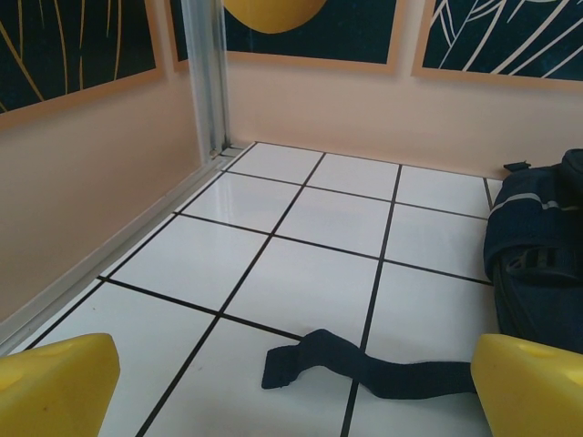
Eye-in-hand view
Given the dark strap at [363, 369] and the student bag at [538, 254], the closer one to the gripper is the dark strap.
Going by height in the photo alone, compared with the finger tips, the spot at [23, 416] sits lower.
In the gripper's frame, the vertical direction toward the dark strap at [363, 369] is down.
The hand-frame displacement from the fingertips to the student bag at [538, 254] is 15.6 cm right, 4.8 cm down and 12.6 cm forward.
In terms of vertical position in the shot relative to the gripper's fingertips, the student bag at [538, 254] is further up.
